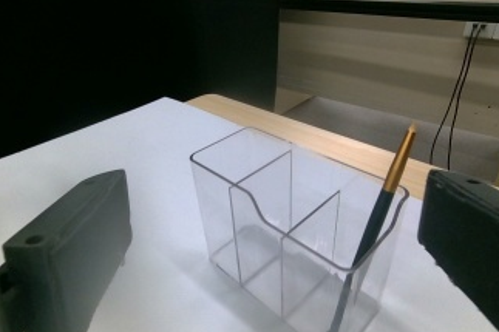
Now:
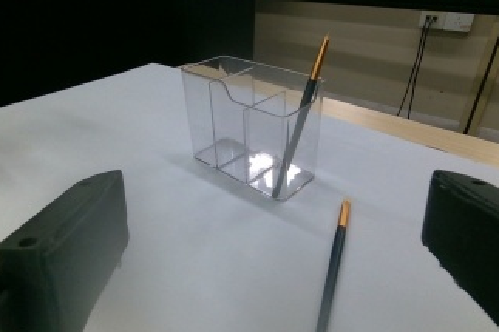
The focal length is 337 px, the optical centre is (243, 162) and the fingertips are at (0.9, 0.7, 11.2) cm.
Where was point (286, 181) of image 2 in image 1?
[342, 326]
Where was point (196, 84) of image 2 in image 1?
[210, 183]
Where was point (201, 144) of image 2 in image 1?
[218, 235]
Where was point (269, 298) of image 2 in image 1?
out of view
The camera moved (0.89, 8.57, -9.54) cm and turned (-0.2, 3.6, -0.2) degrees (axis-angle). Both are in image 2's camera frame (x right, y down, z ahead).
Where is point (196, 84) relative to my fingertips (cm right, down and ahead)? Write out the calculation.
In image 1: (210, 183)
Lens distortion: small
Without the rotation = (210, 183) rotated by (0.2, -3.6, 0.2) degrees = (188, 182)
Parallax in y = 182 − 84 = 98 px
Pixels from centre = 182 − 162 = 20 px
Depth = (focal length × move down − pixels from centre × move ahead) / parallax = (337 × 8.57 − 20 × (-9.54)) / 98 = (2888.09 − (-190.8)) / 98 = 3078.89 / 98 = 31.4 cm
Right of the camera = (x − centre x) × depth / focal length = (196 − 243) × 31.4 / 337 = -4.4 cm
Down from the camera = (y − centre y) × depth / focal length = (84 − 162) × 31.4 / 337 = -7.3 cm
From the fingertips = (right, down, depth) − fingertips = (-4.4, -7.3, 31.4) − (0.9, 0.7, 11.2) = (-5.3, -8.0, 20.2) cm
Between the fingers? no
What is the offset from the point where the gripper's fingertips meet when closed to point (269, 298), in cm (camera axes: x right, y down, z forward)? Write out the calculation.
In image 1: out of view, so can't triangulate
Estimated depth ≈ 22.1 cm
Right of the camera = (x − centre x) × depth / focal length = (269 − 243) × 22.1 / 337 = 1.7 cm
Down from the camera = (y − centre y) × depth / focal length = (298 − 162) × 22.1 / 337 = 8.9 cm
From the fingertips = (right, down, depth) − fingertips = (1.7, 8.9, 22.1) − (0.9, 0.7, 11.2) = (0.8, 8.2, 10.9) cm
Between the fingers? no
